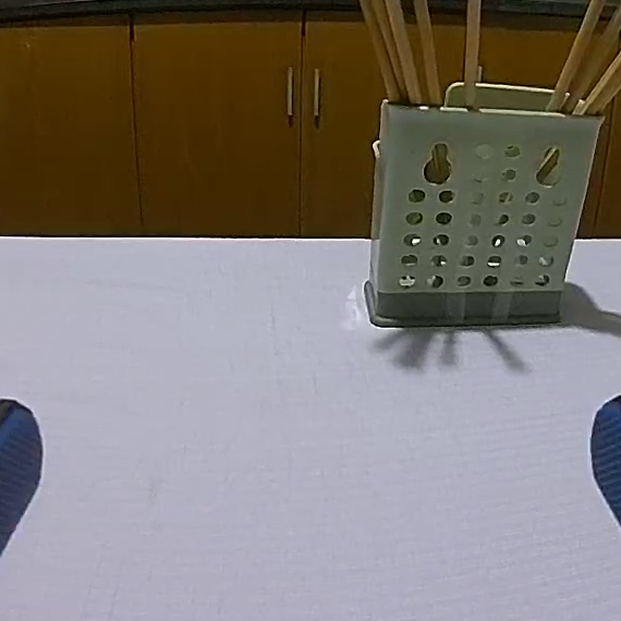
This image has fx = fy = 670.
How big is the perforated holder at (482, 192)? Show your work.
Real size ~ 16.1 cm
Opposite edges: (475, 325), (492, 85)
Size in the image = sqrt((492 - 475)**2 + (325 - 85)**2) = 241 px
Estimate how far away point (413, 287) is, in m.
0.428
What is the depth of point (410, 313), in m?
0.436
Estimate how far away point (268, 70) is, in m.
1.510
